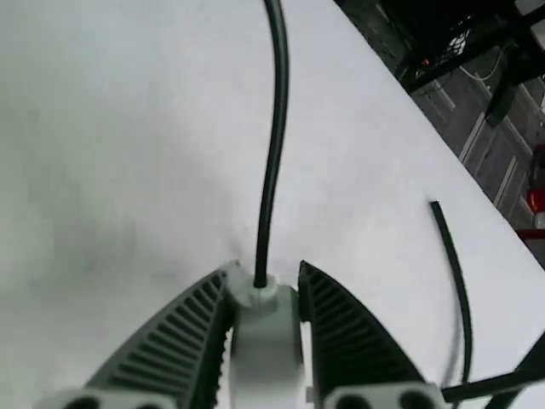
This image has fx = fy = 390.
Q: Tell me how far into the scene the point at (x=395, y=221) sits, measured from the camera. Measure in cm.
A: 20.3 cm
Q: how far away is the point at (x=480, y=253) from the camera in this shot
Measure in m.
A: 0.231 m
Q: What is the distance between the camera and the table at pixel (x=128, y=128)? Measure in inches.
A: 5.9 in
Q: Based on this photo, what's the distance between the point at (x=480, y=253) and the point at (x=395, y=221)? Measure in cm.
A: 6.9 cm
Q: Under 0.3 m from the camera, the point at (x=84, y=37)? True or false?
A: true
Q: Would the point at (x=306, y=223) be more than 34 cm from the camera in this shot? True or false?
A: false
